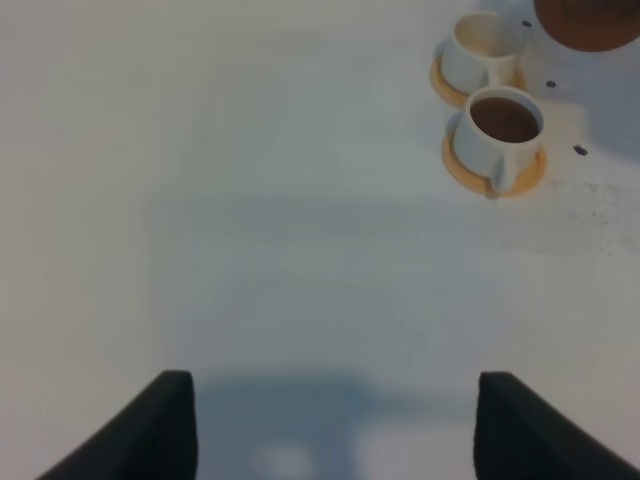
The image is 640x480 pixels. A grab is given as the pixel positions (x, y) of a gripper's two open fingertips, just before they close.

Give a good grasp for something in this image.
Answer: [[440, 124], [547, 164]]

